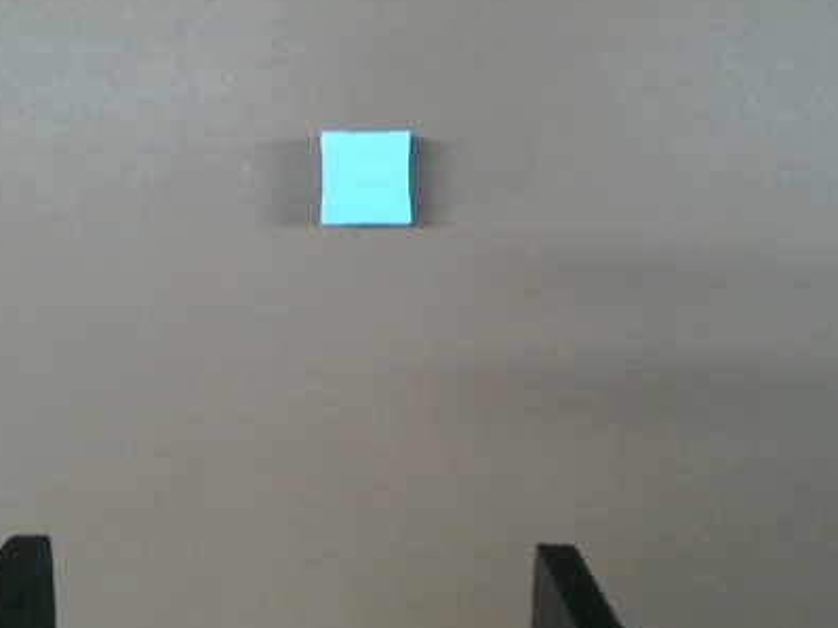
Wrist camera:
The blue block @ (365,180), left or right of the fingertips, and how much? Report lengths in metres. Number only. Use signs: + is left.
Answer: -0.023
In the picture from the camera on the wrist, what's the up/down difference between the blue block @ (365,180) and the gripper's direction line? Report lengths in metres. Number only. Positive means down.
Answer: -0.095
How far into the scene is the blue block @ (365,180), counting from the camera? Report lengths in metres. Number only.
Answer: 0.536
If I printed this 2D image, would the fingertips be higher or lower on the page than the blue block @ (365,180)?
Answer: lower
